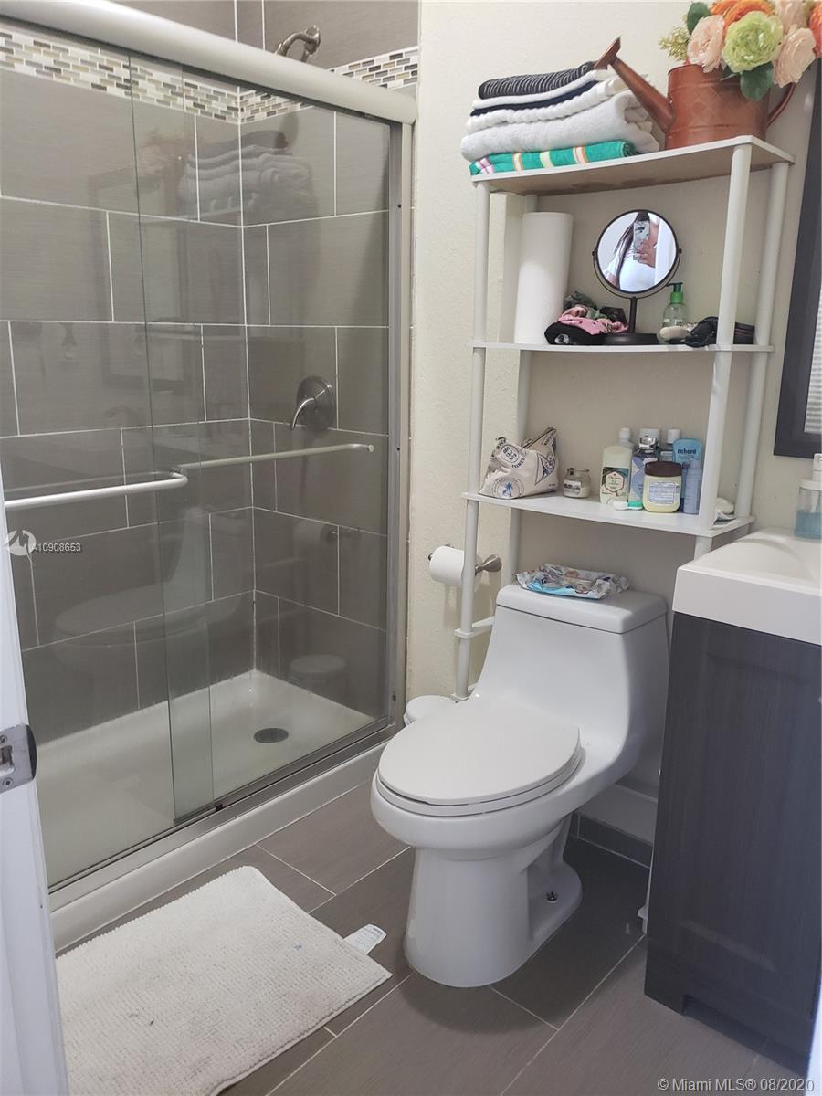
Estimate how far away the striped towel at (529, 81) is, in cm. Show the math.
Edge pixels: (477, 91), (594, 70)
Physical size ~ 24.1 cm
Apparent size = sqrt((594 - 477)**2 + (91 - 70)**2) = 119 px
Focal length ~ 820 px
Distance from the camera = focal length * physical size / apparent size = 820 * 24.1 / 119 = 166.1 cm
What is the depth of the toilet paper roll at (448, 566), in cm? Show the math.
Edge pixels: (445, 545), (445, 586)
Physical size ~ 10.9 cm
Apparent size = 586 - 545 = 41 px
Distance from the camera = focal length * physical size / apparent size = 820 * 10.9 / 41 = 218.0 cm
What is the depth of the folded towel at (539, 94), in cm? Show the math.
Edge pixels: (475, 100), (604, 79)
Physical size ~ 27.0 cm
Apparent size = sqrt((604 - 475)**2 + (100 - 79)**2) = 131 px
Distance from the camera = focal length * physical size / apparent size = 820 * 27.0 / 131 = 169.0 cm
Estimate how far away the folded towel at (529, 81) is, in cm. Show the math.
Edge pixels: (477, 91), (594, 70)
Physical size ~ 24.0 cm
Apparent size = sqrt((594 - 477)**2 + (91 - 70)**2) = 119 px
Distance from the camera = focal length * physical size / apparent size = 820 * 24.0 / 119 = 165.4 cm
